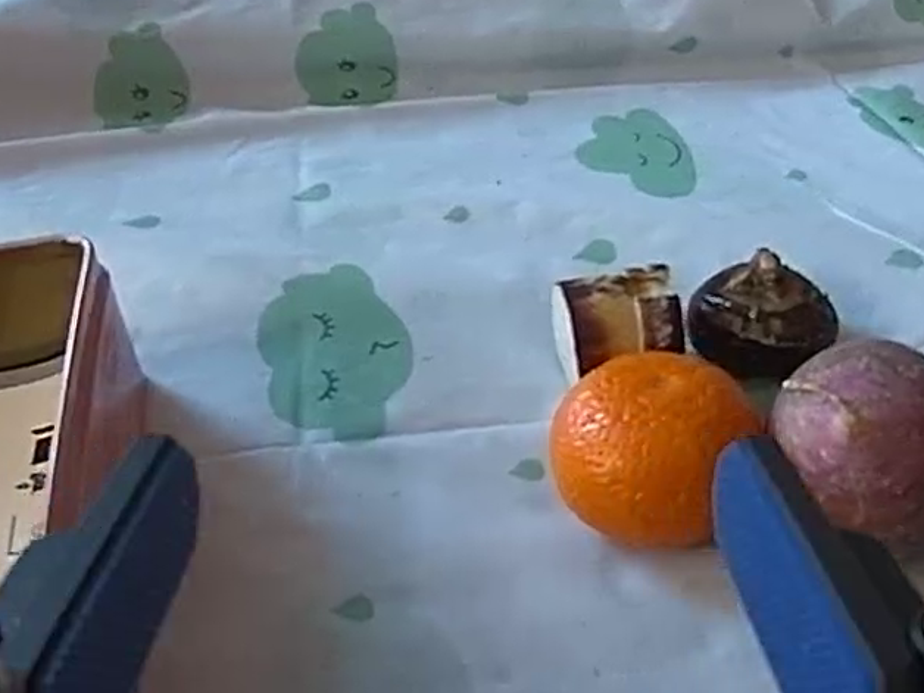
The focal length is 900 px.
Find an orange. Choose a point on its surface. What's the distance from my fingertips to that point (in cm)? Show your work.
Where the fingertips would meet: at (450, 451), depth ≈ 13.1 cm
Orange: at (645, 421), depth ≈ 17.8 cm
Forward = object depth − fingertip depth = 17.8 − 13.1 = 4.7 cm
Right of the fingertips ≈ 4.0 cm
Down from the fingertips ≈ 0.7 cm
Total distance = √(forward² + right² + down²) = √(4.7² + 4.0² + 0.7²) = 6.2 cm
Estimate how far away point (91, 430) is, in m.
0.180
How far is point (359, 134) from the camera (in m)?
0.356
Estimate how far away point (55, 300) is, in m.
0.231
